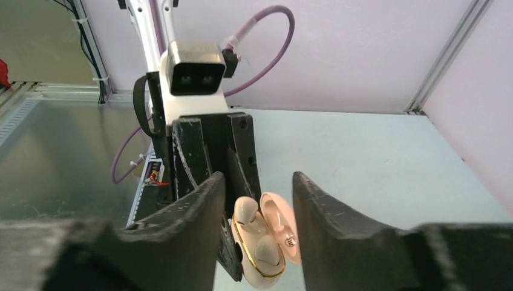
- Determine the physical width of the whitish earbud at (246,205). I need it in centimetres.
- 1.5 centimetres
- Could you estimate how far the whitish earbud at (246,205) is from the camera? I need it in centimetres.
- 16.9 centimetres
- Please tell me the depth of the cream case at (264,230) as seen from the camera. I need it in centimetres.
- 17.2 centimetres
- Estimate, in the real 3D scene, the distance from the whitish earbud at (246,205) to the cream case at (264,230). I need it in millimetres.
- 21 millimetres
